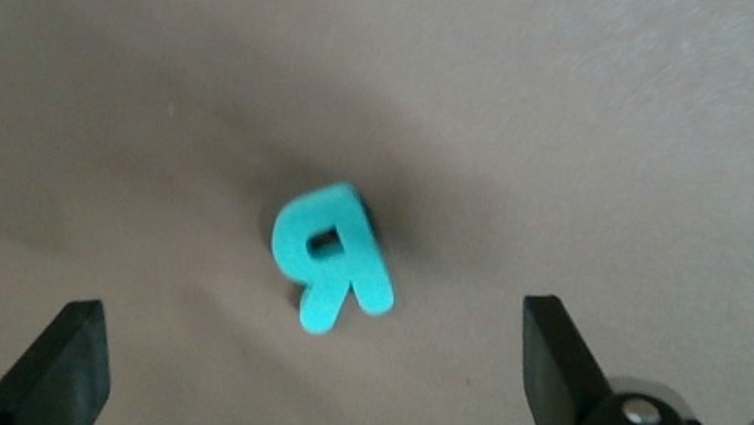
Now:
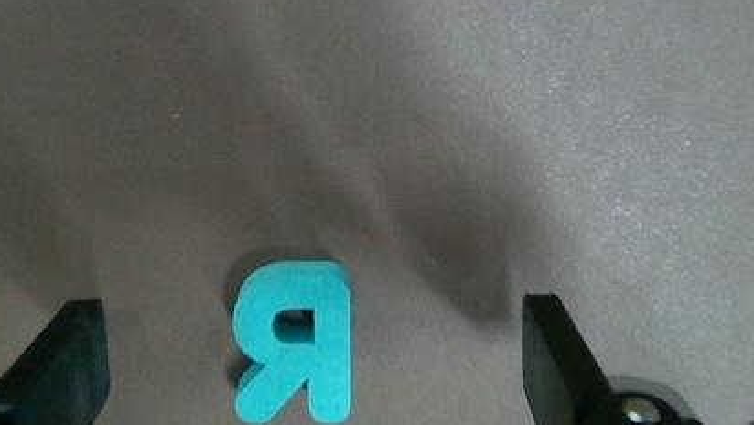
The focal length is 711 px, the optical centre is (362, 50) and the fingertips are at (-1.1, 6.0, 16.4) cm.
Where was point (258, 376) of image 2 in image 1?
[311, 294]
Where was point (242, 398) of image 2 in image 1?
[304, 314]
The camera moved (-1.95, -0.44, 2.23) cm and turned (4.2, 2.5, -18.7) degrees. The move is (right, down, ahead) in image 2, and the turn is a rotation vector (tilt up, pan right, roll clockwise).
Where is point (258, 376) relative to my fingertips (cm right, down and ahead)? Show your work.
In image 1: (311, 294)
Lens distortion: small
Without the rotation = (311, 294) rotated by (-4.2, -2.5, 18.7) degrees = (192, 319)
Disparity in x = 192 - 258 = -66 px
Pixels from centre = 192 - 362 = -170 px
Depth = (focal length × move right - pixels from centre × move ahead) / disparity = (711 × (-1.95) - (-170) × 2.23) / (-66) = (-1386.45 - (-379.1)) / (-66) = -1007.35 / (-66) = 15.3 cm
Right of the camera = (x - centre x) × depth / focal length = (258 - 362) × 15.3 / 711 = -2.2 cm
Down from the camera = (y - centre y) × depth / focal length = (376 - 50) × 15.3 / 711 = 7.0 cm
From the fingertips = (right, down, depth) - fingertips = (-2.2, 7.0, 15.3) - (-1.1, 6.0, 16.4) = (-1.1, 1.0, -1.1) cm
Between the fingers? yes
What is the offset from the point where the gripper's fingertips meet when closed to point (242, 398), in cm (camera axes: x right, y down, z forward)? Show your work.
In image 1: (304, 314)
Lens distortion: small
Without the rotation = (304, 314) rotated by (-4.2, -2.5, 18.7) degrees = (178, 337)
Disparity in x = 178 - 242 = -64 px
Pixels from centre = 178 - 362 = -184 px
Depth = (focal length × move right - pixels from centre × move ahead) / disparity = (711 × (-1.95) - (-184) × 2.23) / (-64) = (-1386.45 - (-410.32)) / (-64) = -976.13 / (-64) = 15.3 cm
Right of the camera = (x - centre x) × depth / focal length = (242 - 362) × 15.3 / 711 = -2.6 cm
Down from the camera = (y - centre y) × depth / focal length = (398 - 50) × 15.3 / 711 = 7.5 cm
From the fingertips = (right, down, depth) - fingertips = (-2.6, 7.5, 15.3) - (-1.1, 6.0, 16.4) = (-1.5, 1.5, -1.1) cm
Between the fingers? maybe
